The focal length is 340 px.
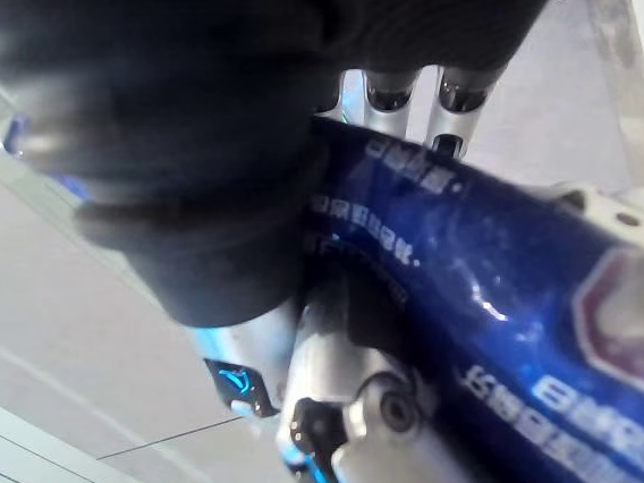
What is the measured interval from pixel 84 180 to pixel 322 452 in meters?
0.07

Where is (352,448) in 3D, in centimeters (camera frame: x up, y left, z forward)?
(-3.9, -0.6, 6.1)

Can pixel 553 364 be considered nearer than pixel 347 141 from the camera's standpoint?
Yes

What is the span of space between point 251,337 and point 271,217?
0.03 meters

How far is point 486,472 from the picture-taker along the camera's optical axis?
6.0 cm

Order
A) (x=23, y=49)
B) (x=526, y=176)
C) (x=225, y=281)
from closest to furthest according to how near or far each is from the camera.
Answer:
(x=23, y=49), (x=225, y=281), (x=526, y=176)

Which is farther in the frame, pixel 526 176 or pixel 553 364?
pixel 526 176

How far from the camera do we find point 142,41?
0.05 metres

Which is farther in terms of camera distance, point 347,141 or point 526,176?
point 526,176

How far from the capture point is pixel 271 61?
51 mm

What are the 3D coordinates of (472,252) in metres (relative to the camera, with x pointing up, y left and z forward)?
(-0.002, -0.027, 0.061)

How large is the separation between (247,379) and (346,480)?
1.39 inches

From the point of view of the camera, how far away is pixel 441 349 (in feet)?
0.21

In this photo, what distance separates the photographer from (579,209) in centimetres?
6.2

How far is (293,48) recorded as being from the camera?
0.05 metres

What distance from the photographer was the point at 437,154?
73 millimetres

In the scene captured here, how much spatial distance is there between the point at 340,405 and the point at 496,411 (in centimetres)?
2.8

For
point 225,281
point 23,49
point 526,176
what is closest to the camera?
point 23,49

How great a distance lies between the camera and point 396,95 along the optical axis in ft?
0.41

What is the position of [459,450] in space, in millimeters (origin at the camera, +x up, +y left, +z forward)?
(-39, -26, 62)

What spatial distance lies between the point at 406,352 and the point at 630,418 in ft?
0.12

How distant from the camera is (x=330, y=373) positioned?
0.224 ft

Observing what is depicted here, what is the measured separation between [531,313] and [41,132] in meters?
0.08
